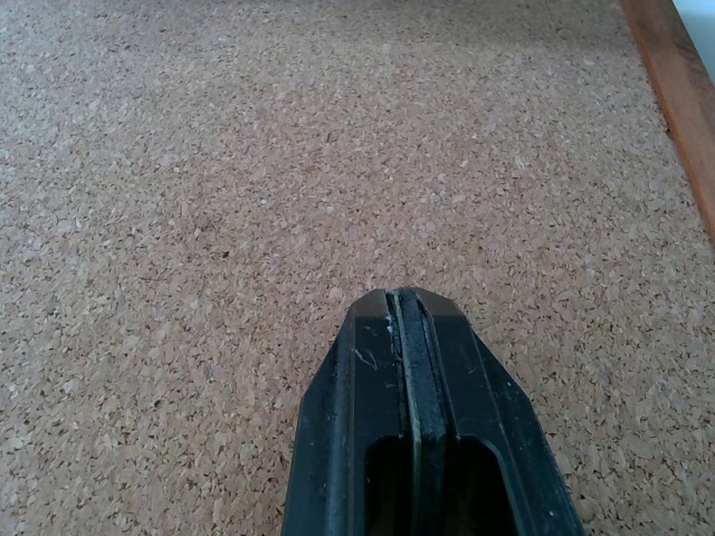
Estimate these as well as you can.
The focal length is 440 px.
Depth of point <622, 179> from the viewer? (in cm)
~12.8 cm.
Is point <459, 357> more distant from the camera than 10 cm? (Y/N)
N.
If you measured straight from point <66, 293> to point <171, 409> with a ruler, what would you get? (in cm)
~4.3 cm.
Let me check the distance from point <664, 505> to point <447, 240>. (in cm)
~7.3 cm.
Could you check if point <664, 505> is closer to the camera than 5.1 cm? (Y/N)
N.
Point <171, 409> closer than point <447, 240>? (Y/N)
Y.
How far does the camera sit from point <66, 293>? (in cm)
~11.0 cm.
So how far is point <459, 357> from point <480, 230>? (in cm)
~5.8 cm.
